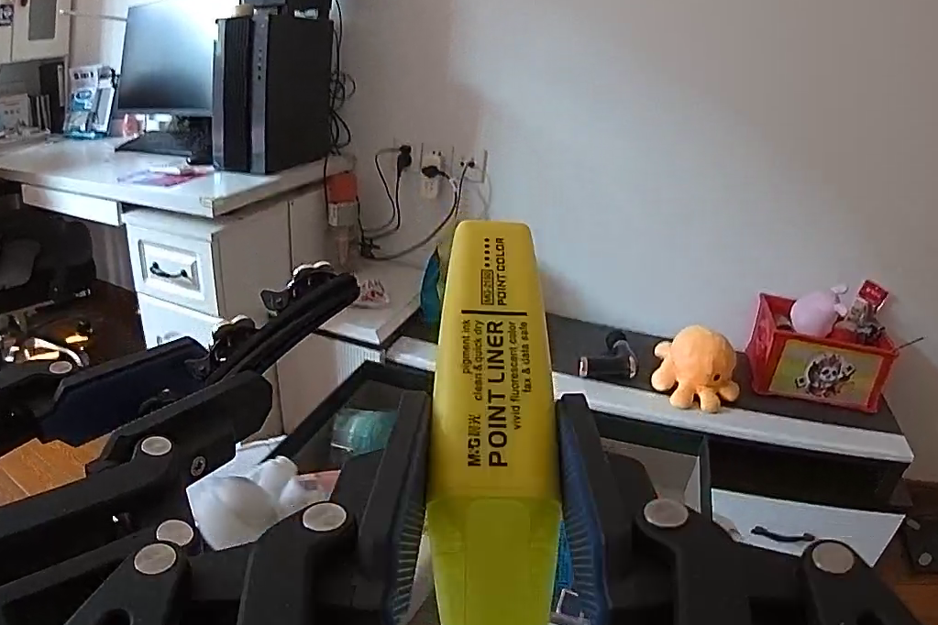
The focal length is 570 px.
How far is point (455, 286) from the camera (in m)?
0.134
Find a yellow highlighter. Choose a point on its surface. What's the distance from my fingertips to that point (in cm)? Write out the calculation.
Where the fingertips would meet: pixel (494, 425), depth ≈ 12.9 cm
Yellow highlighter: pixel (491, 445), depth ≈ 10.5 cm
Ahead = object depth - fingertip depth = 10.5 - 12.9 = -2.4 cm
Right of the fingertips ≈ -0.1 cm
Down from the fingertips ≈ -0.3 cm
Total distance = sqrt(ahead^2 + right^2 + down^2) = sqrt((-2.4)^2 + (-0.1)^2 + (-0.3)^2) = 2.4 cm
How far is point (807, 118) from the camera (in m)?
1.149
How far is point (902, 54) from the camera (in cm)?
102.3
